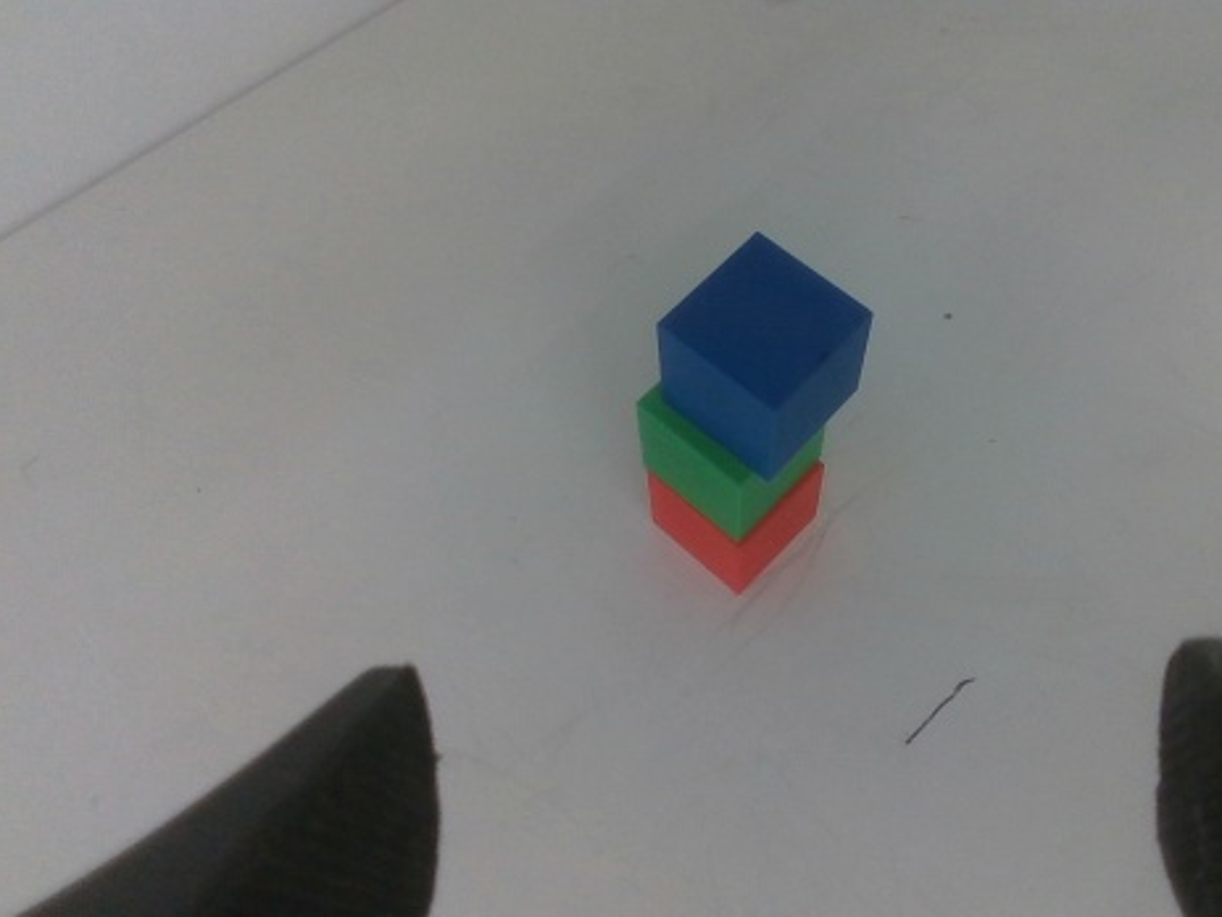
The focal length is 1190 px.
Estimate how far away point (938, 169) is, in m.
0.63
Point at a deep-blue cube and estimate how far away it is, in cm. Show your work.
Position in the image: (762, 335)
Endpoints: (700, 429), (820, 275)
Apparent size = √((820 − 700)² + (429 − 275)²) = 195 px
Actual size ≈ 6.7 cm
Depth = focal length × actual size / apparent size = 1190 × 6.7 / 195 = 40.9 cm
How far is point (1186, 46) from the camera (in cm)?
66.2
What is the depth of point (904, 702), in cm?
48.0
